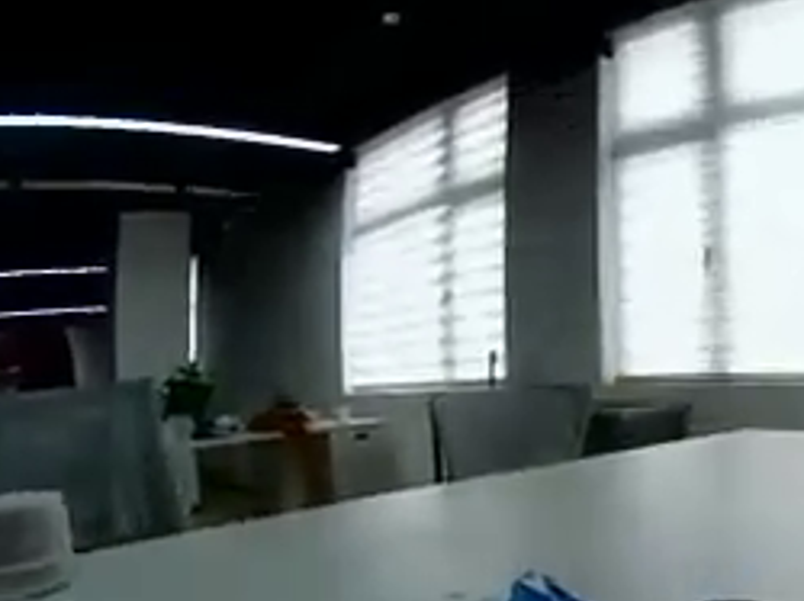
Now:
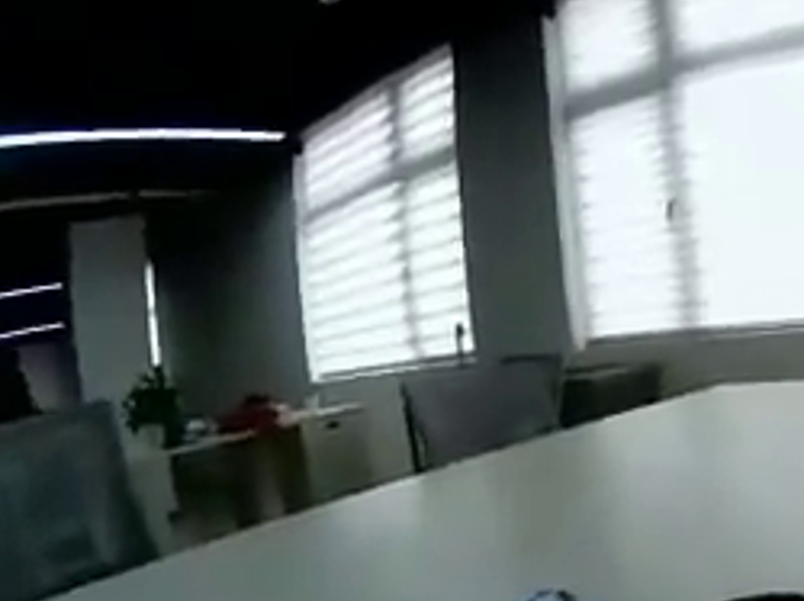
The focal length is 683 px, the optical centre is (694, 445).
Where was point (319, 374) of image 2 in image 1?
[352, 385]
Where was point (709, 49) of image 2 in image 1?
[758, 100]
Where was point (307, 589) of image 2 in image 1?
[320, 567]
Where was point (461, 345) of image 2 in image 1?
[493, 371]
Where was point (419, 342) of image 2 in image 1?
[453, 364]
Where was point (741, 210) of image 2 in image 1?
[776, 261]
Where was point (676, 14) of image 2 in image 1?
[728, 63]
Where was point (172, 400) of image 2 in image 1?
[205, 394]
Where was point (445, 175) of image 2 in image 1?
[492, 203]
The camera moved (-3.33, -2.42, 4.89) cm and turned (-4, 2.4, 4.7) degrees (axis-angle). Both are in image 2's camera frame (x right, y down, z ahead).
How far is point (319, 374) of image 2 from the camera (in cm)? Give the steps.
Same point in image 1: (352, 385)
Lens distortion: too large to triangulate
Estimated depth ~ 438.4 cm
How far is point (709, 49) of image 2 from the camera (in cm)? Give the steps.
Same point in image 1: (758, 100)
Lens distortion: too large to triangulate
Estimated depth ~ 252.8 cm
